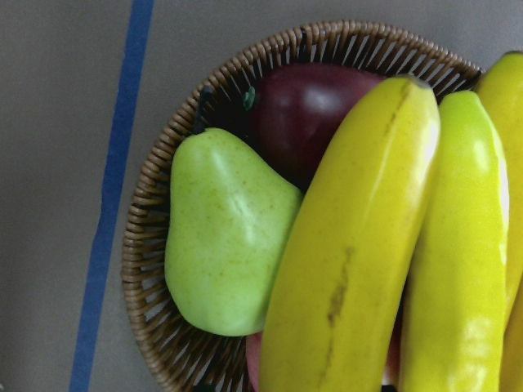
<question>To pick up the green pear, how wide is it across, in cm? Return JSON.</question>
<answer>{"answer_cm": 5.0}</answer>
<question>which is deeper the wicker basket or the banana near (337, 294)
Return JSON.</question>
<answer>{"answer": "wicker basket"}</answer>
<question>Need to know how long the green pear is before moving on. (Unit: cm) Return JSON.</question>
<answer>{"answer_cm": 7.8}</answer>
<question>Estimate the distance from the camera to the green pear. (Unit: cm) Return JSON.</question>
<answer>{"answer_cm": 14.7}</answer>
